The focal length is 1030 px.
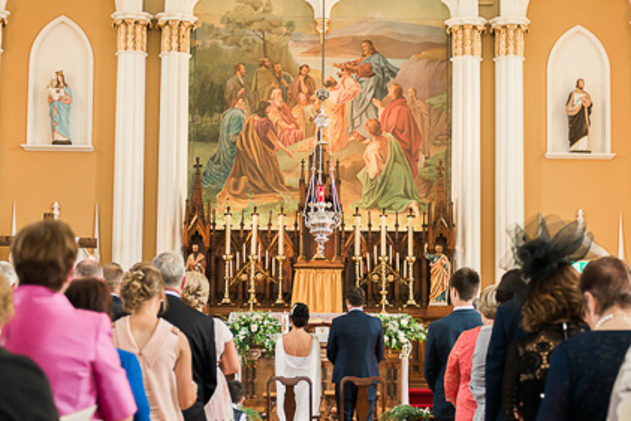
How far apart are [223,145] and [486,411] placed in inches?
431

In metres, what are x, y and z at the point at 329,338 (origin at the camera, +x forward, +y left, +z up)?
(10.41, -0.14, -1.30)

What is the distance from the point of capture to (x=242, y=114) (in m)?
15.5

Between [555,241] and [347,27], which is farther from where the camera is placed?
[347,27]

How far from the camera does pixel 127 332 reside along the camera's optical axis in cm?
493

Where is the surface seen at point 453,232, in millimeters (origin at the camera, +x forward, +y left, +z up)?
(14854, -2005, -314)

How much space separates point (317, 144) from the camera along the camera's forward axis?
46.5 ft

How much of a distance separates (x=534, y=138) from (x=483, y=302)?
9573 mm

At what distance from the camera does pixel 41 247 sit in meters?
3.44

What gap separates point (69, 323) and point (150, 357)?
4.99ft

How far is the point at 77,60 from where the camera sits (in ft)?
50.6

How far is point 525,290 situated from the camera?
433 cm

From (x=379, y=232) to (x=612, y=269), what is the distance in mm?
11586

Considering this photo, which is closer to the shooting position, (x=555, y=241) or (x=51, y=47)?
(x=555, y=241)

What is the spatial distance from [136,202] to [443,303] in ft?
15.3

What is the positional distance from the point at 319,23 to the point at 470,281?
926 cm

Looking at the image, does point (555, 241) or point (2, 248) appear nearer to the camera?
point (555, 241)

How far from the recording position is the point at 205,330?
5.86 metres

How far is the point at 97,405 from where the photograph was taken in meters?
3.53

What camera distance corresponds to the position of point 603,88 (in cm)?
1537

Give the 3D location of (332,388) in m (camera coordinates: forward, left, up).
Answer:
(12.09, -0.20, -2.11)
